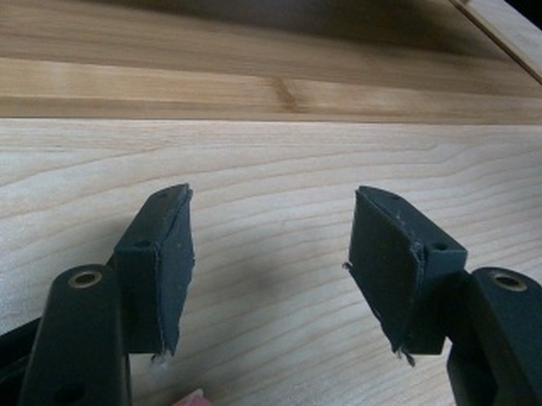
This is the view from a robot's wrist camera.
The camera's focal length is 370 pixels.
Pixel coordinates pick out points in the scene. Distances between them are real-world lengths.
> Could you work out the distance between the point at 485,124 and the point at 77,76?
256 millimeters.
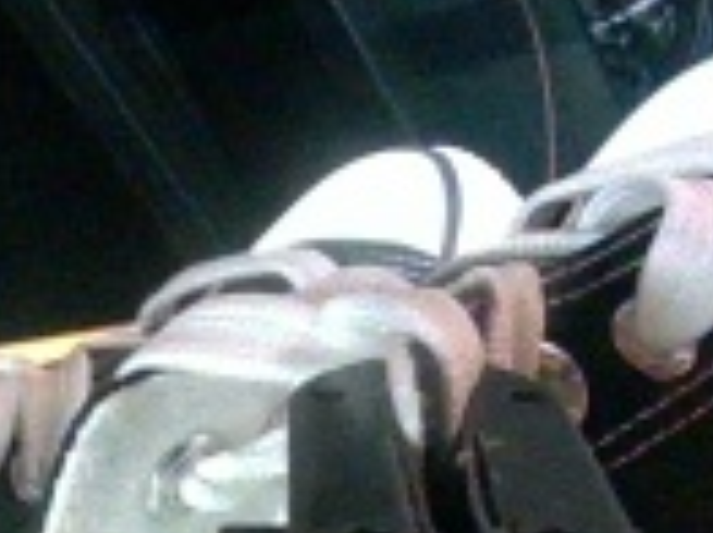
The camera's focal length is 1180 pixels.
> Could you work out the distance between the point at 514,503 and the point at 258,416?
37 millimeters.
